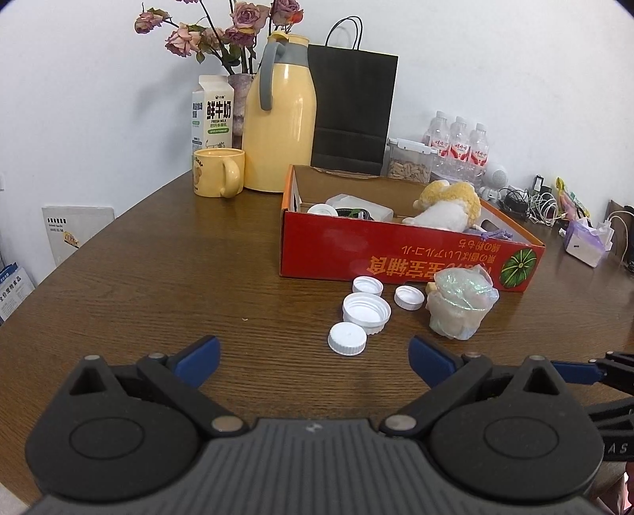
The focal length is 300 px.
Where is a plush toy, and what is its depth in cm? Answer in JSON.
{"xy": [447, 206], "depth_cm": 33.4}
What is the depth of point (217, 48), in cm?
53.4
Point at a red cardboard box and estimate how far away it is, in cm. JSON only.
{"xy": [320, 247], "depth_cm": 28.1}
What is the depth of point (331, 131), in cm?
62.3
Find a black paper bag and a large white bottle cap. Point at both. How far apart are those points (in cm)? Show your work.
Black paper bag: at (353, 82), depth ≈ 56.7 cm
Large white bottle cap: at (346, 338), depth ≈ 21.9 cm
Gap in the image plane ≈ 46.6 cm
Depth gap = 56.7 − 21.9 = 34.8 cm
Distance = √(gap in the image plane² + depth gap²) = √(46.6² + 34.8²) = 58.2 cm
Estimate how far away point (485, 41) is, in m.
0.552
